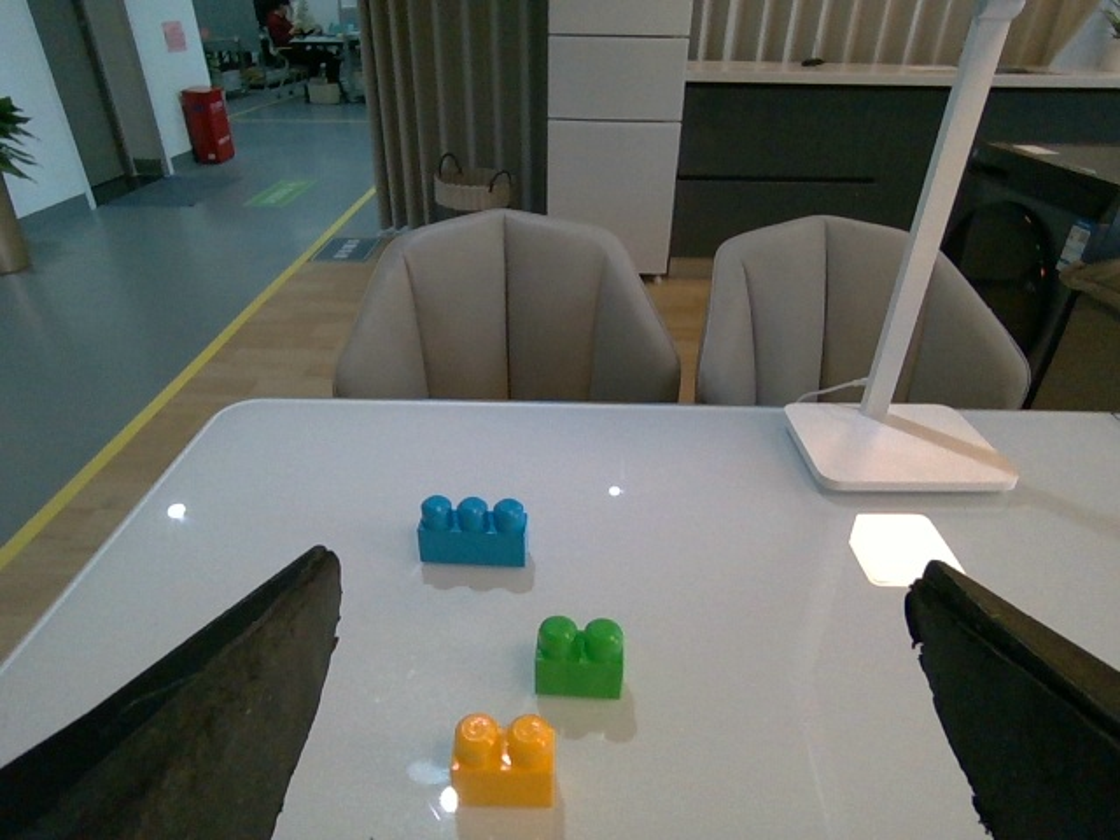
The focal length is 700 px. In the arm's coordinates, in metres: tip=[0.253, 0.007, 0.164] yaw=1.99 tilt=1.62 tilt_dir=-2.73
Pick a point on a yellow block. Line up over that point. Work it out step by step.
Yellow block: pixel (503, 758)
Where the gripper would land: below the image
Offset right in the image ≈ -0.034 m
Offset up in the image ≈ 0.201 m
Image right, in the arm's axes = (cos(yaw), sin(yaw)) = (cos(1.99), sin(1.99)) = (-0.407, 0.913)
Image up, in the arm's axes = (-sin(yaw), cos(yaw)) = (-0.913, -0.407)
Move = offset right × image right + offset up × image up = -0.034 × (-0.407, 0.913) + 0.201 × (-0.913, -0.407) = (-0.170, -0.113) m
Target = tip + move = (0.253, 0.007) + (-0.170, -0.113) = (0.083, -0.106) m
Distance to move = √((-0.170)² + (-0.113)²) = 0.204 m
Lined up before moving (within 0.02 m)? 0.204 ≥ 0.02, so no
